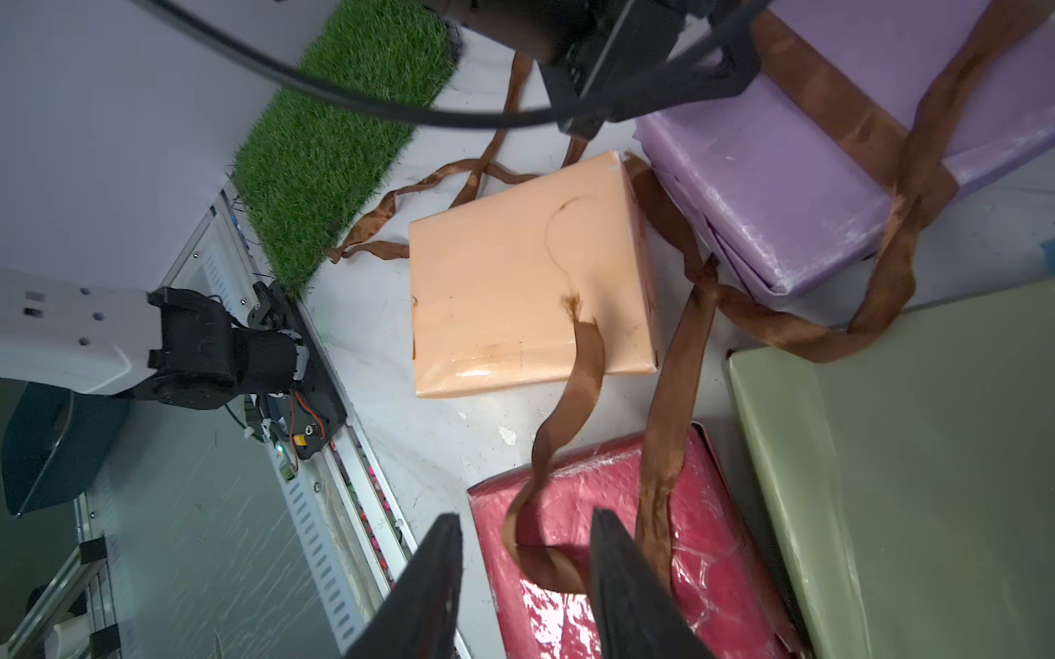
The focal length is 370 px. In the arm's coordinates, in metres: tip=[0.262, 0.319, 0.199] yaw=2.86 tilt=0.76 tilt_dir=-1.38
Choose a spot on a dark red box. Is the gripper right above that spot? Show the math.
Dark red box: pixel (702, 570)
Spot straight below the gripper: (605, 468)
Error right in the picture ~ 0.041 m
Error up in the picture ~ -0.039 m
Picture right, in the arm's axes = (cos(yaw), sin(yaw)) = (cos(2.86), sin(2.86)) = (-0.961, 0.278)
Picture up, in the arm's axes = (-sin(yaw), cos(yaw)) = (-0.278, -0.961)
Move = error right * picture right + error up * picture up = 0.041 * (-0.961, 0.278) + (-0.039) * (-0.278, -0.961) = (-0.029, 0.049) m
Goal = tip + move = (0.262, 0.319) + (-0.029, 0.049) = (0.233, 0.368) m
Length of the move = sqrt((-0.029)**2 + 0.049**2) = 0.057 m
Lined up (within 0.02 m)? 0.057 >= 0.02, so no
